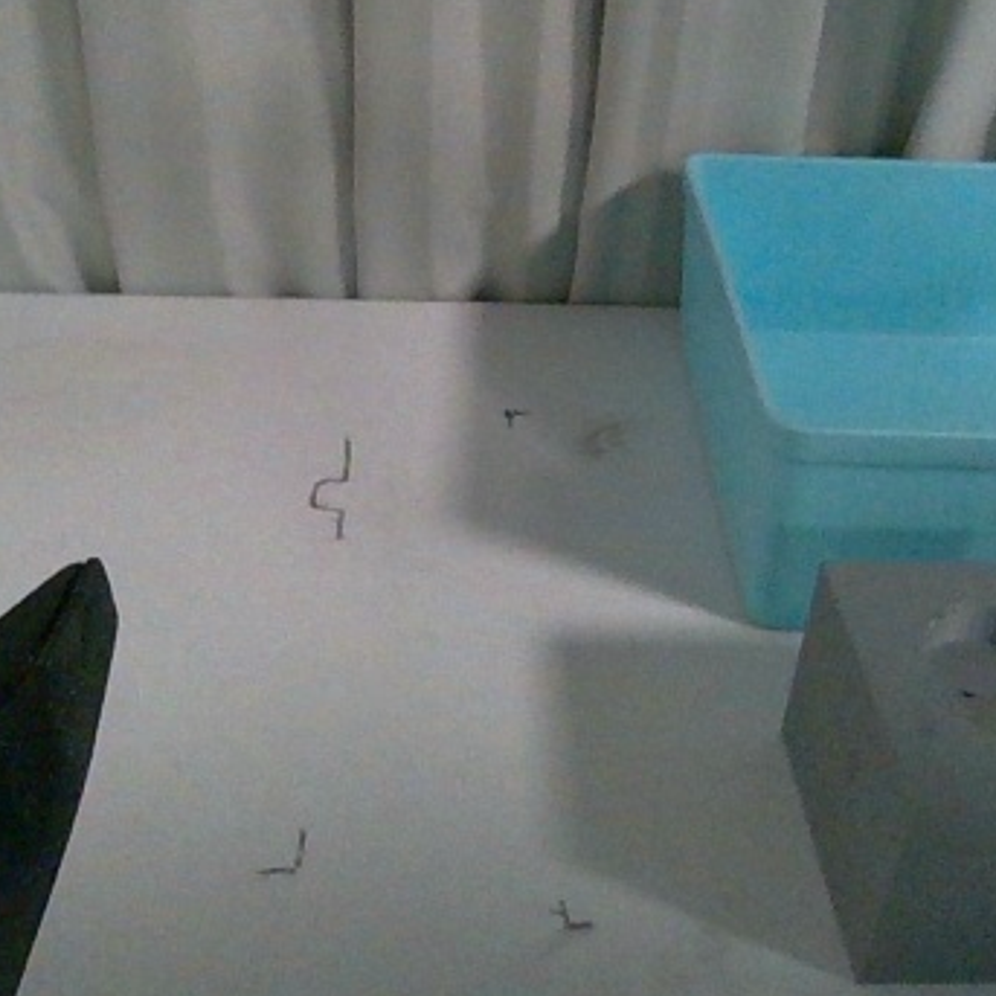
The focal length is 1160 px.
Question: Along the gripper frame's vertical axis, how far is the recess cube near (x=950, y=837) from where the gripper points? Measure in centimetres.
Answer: 18.9 cm down.

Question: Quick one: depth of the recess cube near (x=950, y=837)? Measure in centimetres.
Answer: 29.3 cm.

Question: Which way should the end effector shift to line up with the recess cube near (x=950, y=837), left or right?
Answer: Right.

